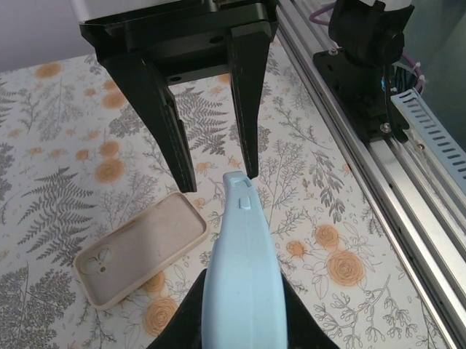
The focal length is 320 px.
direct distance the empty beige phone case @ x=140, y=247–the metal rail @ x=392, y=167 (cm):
33.2
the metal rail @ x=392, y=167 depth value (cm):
40.9
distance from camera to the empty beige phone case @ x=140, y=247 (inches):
14.6
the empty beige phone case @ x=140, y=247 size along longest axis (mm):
153
